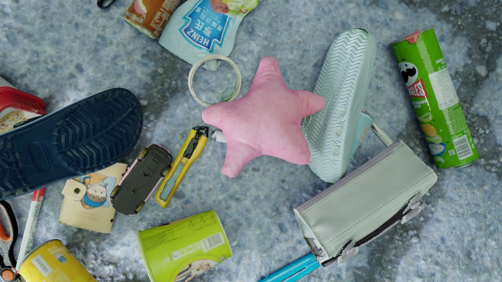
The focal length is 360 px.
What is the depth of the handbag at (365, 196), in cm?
56.3
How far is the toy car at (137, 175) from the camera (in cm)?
57.5
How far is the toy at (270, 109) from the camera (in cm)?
56.1
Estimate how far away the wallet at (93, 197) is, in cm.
57.7
